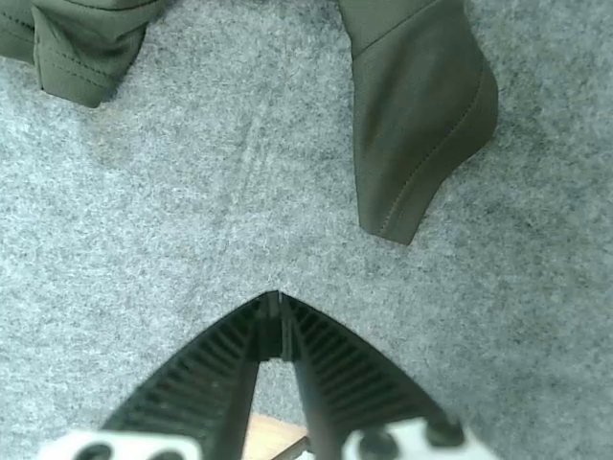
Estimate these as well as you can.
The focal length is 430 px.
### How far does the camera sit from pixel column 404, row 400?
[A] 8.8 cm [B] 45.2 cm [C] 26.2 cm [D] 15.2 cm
[A] 8.8 cm

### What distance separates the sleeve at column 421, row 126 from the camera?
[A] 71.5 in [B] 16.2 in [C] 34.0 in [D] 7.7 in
[D] 7.7 in

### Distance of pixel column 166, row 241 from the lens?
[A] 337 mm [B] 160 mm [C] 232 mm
[C] 232 mm

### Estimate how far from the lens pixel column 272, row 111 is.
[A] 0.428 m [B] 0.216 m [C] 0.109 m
[B] 0.216 m

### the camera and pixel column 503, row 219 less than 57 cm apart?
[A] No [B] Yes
[B] Yes

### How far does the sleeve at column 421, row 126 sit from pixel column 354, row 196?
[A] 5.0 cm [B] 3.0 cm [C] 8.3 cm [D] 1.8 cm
[A] 5.0 cm

